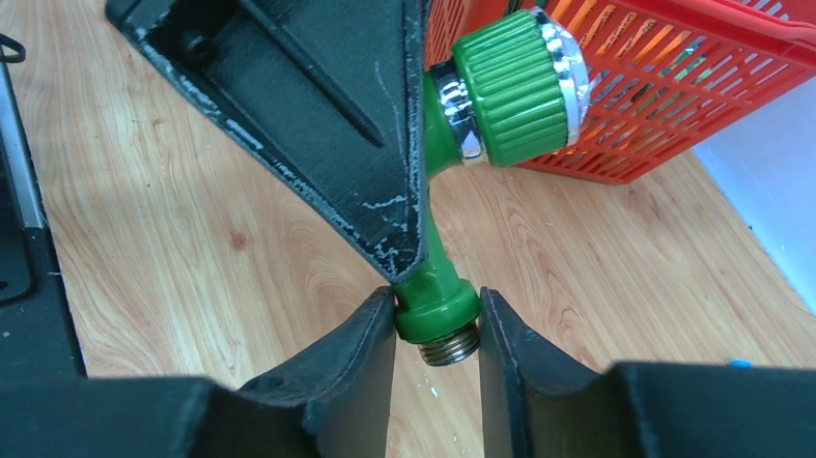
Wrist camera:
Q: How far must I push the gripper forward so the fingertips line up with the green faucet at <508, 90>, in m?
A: approximately 0.02 metres
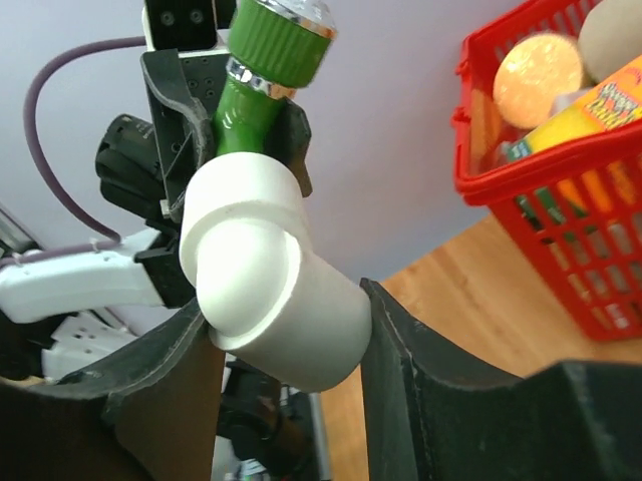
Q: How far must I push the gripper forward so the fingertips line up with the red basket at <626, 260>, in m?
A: approximately 0.13 metres
